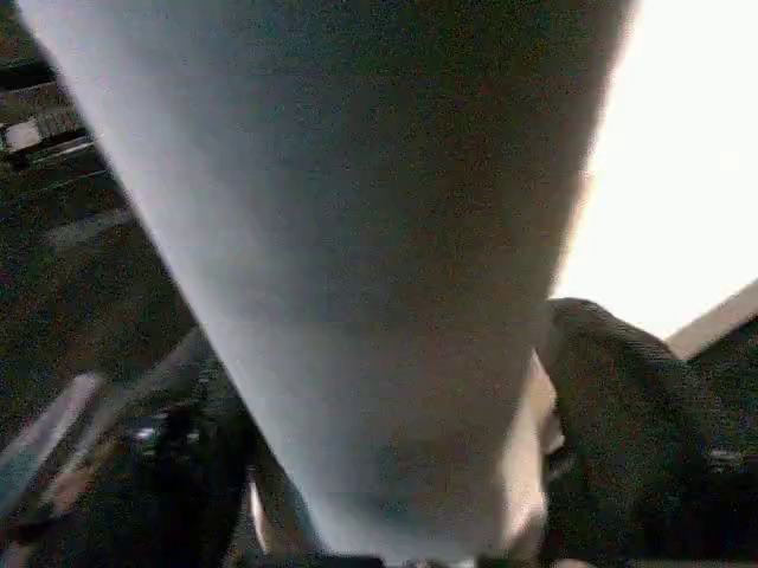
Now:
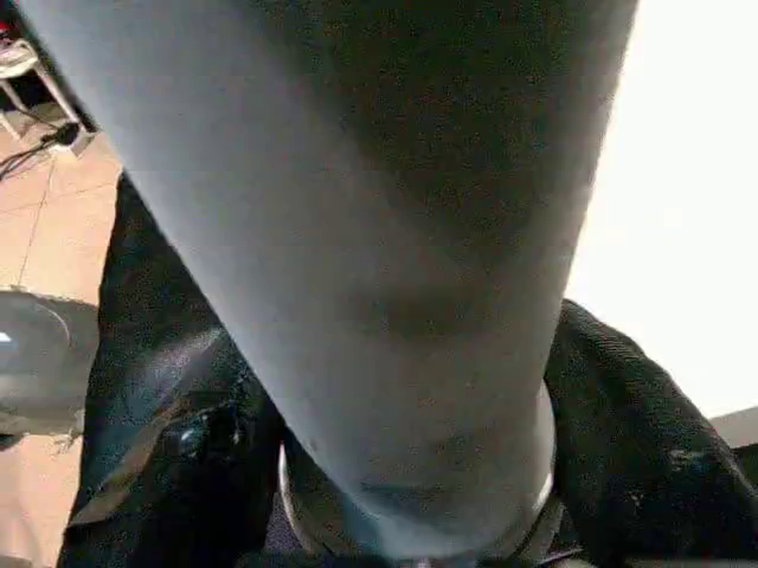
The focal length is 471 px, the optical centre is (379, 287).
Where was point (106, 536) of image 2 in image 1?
on the gripper
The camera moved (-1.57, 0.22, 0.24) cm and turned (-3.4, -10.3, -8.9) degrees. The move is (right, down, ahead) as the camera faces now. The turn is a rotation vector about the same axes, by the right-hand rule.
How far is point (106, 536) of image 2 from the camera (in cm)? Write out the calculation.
Match in image 1: it moves with the camera, so can't triangulate
Depth by eye ≈ 5.6 cm
